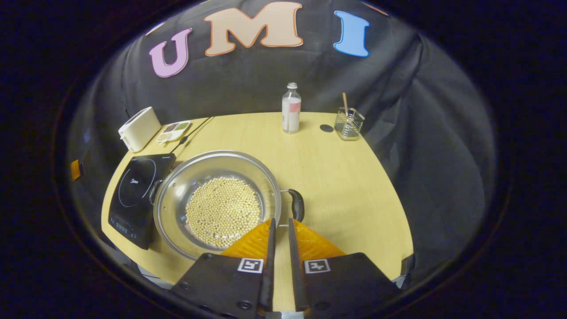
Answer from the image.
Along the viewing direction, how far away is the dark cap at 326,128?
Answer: The dark cap at 326,128 sits 0.541 m from the camera.
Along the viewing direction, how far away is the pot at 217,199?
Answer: The pot at 217,199 sits 0.298 m from the camera.
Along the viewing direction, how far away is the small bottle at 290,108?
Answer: The small bottle at 290,108 sits 0.421 m from the camera.
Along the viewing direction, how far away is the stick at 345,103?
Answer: The stick at 345,103 sits 0.427 m from the camera.
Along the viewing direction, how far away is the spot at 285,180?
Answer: The spot at 285,180 sits 0.353 m from the camera.
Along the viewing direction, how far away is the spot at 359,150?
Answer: The spot at 359,150 sits 0.451 m from the camera.
